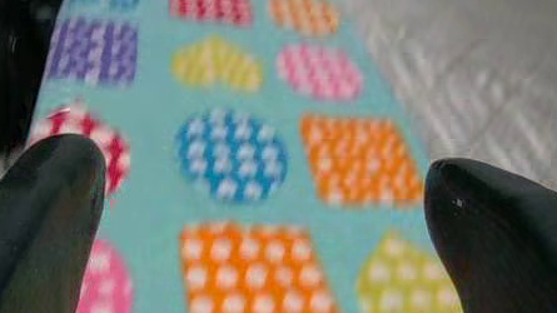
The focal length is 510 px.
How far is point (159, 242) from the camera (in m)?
0.473
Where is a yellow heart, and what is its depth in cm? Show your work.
Pixel: (212, 60)
Edges: (173, 57), (260, 67)
Apparent size = sqrt((260 - 173)^2 + (67 - 57)^2) = 88 px
True size ≈ 12.1 cm
Distance = focal length * true size / apparent size = 510 * 12.1 / 88 = 70.1 cm
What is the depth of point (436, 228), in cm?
9.8
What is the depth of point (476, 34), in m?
0.942
